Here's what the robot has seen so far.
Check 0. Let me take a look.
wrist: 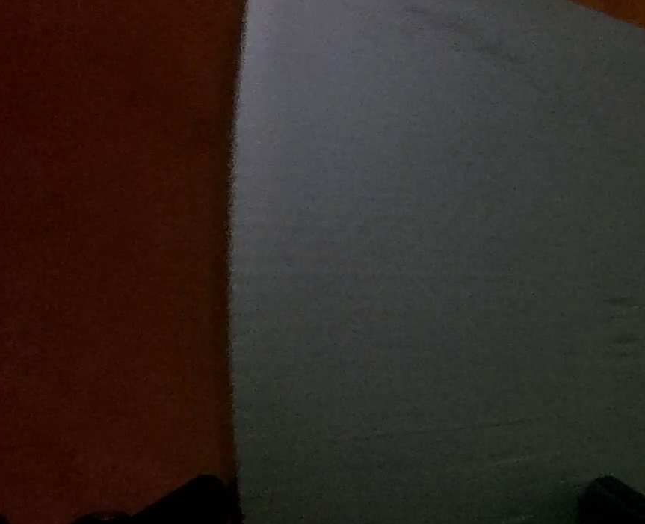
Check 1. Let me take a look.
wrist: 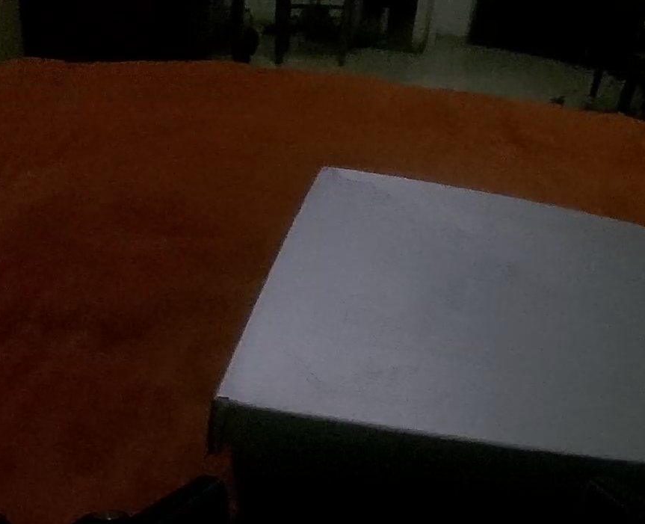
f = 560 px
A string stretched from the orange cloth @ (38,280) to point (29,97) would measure sixty-nine centimetres.
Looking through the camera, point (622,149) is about ninety-four centimetres away.
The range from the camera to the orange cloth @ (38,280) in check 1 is sixty centimetres.
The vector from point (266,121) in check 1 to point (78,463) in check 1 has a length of sixty-six centimetres.
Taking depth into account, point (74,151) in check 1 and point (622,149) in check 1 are ninety-nine centimetres apart.
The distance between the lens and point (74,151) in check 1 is eighty-five centimetres.
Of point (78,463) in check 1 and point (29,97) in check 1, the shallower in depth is point (78,463) in check 1.
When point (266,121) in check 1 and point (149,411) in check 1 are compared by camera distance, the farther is point (266,121) in check 1.
